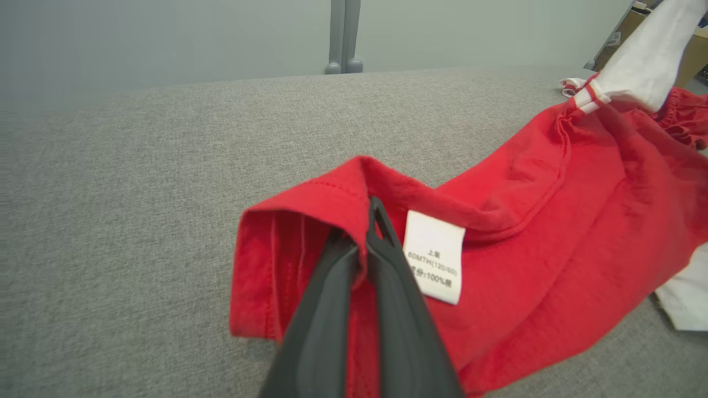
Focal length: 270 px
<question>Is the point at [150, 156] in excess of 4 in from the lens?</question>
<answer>Yes</answer>
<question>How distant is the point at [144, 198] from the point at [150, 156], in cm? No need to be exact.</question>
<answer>They're about 4 cm apart.</answer>
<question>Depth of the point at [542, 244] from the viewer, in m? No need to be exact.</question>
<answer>Looks like 0.16 m.</answer>
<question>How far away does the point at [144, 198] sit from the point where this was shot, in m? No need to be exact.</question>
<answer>Approximately 0.15 m.</answer>
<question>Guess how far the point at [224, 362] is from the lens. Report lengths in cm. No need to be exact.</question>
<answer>11 cm, roughly.</answer>
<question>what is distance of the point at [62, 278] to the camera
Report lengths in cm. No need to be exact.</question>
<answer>That's 12 cm.</answer>
